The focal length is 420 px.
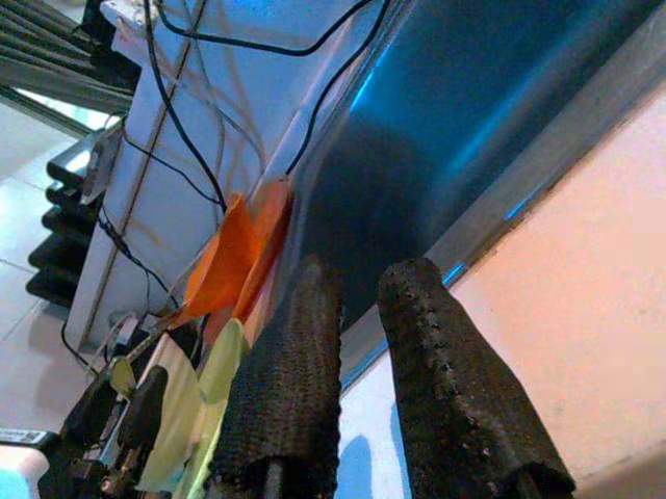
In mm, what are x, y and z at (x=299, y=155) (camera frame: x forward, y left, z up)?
(584, 47, 124)

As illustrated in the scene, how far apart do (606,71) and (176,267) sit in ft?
2.365

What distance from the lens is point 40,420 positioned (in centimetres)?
76.1

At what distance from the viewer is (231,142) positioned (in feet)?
1.970

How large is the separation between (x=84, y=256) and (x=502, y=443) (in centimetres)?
91.0

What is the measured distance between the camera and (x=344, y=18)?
1.529 ft

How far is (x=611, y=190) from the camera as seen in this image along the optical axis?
0.106m

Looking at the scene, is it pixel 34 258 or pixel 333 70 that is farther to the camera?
pixel 34 258

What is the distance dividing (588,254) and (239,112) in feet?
1.782

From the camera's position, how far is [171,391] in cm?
34.4

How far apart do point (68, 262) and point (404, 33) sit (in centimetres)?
73.8

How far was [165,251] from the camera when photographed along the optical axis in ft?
2.375

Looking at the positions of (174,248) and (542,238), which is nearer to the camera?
(542,238)

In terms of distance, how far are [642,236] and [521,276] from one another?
3.2 centimetres

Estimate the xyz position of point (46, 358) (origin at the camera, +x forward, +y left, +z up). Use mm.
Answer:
(832, 577, -231)

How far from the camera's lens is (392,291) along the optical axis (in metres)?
0.092

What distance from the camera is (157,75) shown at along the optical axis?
1.598ft

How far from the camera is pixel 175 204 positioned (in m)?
0.648

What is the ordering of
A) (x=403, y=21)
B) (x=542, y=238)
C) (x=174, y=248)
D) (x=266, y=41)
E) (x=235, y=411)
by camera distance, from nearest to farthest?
1. (x=235, y=411)
2. (x=542, y=238)
3. (x=403, y=21)
4. (x=266, y=41)
5. (x=174, y=248)

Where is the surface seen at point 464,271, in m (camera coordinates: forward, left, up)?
(0.142, -0.045, -0.010)

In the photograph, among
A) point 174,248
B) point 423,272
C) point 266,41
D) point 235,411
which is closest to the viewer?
point 235,411
